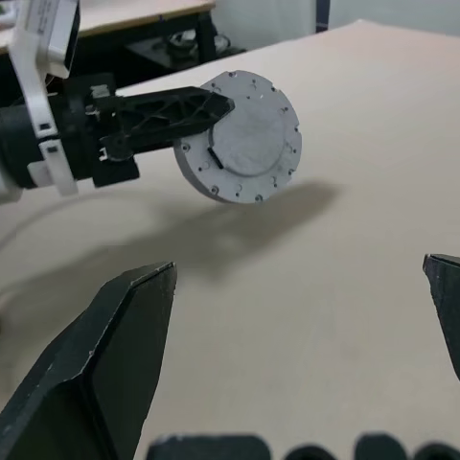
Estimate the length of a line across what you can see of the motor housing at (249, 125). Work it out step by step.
True size ≈ 9.5 cm
Opposite edges: (213, 199), (272, 82)
Size in pixels = √((272 - 213)² + (199 - 82)²) = 131 px
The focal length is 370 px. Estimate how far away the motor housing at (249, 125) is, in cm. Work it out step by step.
Distance from the camera = focal length × true size / size in pixels = 370 × 9.5 / 131 = 26.8 cm
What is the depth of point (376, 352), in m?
0.200
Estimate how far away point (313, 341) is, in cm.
20.9
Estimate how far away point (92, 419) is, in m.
0.060
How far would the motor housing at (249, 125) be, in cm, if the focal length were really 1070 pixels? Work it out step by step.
Distance from the camera = focal length × true size / size in pixels = 1070 × 9.5 / 131 = 77.6 cm
